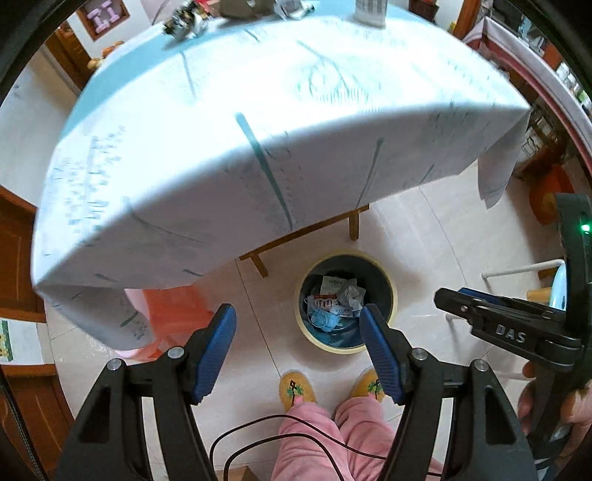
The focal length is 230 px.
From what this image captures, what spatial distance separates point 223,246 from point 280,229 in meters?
0.061

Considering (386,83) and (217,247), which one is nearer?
(386,83)

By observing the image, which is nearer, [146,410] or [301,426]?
[301,426]

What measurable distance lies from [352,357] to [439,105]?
0.729 metres

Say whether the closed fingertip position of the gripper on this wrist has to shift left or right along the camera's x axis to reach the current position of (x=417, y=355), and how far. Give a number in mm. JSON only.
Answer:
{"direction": "right", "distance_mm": 48}

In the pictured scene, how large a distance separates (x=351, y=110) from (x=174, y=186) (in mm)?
119

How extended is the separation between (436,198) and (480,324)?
883mm

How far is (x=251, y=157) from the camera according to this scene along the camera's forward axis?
0.399 feet

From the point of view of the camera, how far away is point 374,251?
76.0 cm

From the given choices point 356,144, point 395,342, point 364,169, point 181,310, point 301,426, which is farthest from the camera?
point 181,310

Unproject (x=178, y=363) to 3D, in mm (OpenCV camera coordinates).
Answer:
(-44, 43, 71)

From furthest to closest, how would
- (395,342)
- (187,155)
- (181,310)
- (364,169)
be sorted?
(181,310)
(364,169)
(187,155)
(395,342)

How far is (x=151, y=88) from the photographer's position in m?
0.148

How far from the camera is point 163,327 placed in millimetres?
474

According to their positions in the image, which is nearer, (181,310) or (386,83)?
(386,83)

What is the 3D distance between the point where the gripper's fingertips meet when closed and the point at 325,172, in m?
0.100

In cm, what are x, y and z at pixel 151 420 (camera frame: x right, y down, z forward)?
(-61.4, 72.8, 61.7)

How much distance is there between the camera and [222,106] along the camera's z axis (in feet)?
0.417

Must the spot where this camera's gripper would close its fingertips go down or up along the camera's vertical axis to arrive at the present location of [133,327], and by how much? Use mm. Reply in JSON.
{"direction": "down", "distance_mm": 83}

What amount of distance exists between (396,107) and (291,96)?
72 millimetres

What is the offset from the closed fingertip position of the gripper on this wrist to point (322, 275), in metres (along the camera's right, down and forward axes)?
(0.086, 0.044, 0.581)

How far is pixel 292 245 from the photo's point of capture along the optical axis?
783 millimetres

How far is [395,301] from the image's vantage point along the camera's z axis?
18.76 inches

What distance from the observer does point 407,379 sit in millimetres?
65

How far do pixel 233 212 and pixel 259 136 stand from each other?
0.066 m

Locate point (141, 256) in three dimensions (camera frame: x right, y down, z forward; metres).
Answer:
(-0.130, 0.005, 0.160)

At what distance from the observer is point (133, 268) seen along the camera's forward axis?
17.1 cm
